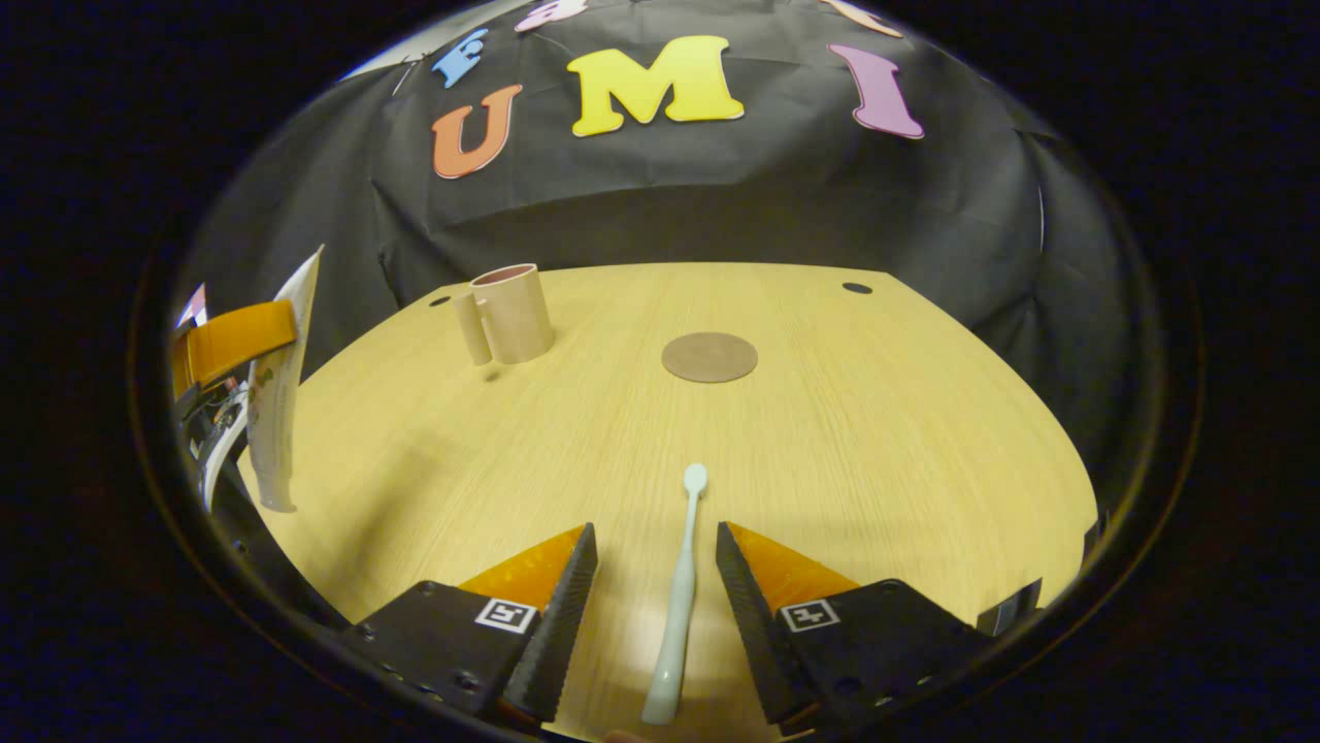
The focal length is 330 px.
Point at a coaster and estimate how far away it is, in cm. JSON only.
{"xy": [711, 357], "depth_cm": 33.3}
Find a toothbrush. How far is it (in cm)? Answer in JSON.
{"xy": [681, 588], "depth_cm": 13.4}
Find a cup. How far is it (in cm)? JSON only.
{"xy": [513, 313], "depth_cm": 31.0}
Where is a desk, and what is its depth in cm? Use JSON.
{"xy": [877, 464], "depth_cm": 19.7}
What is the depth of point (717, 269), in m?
0.606
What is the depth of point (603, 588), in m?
0.144
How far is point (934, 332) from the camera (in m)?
0.352
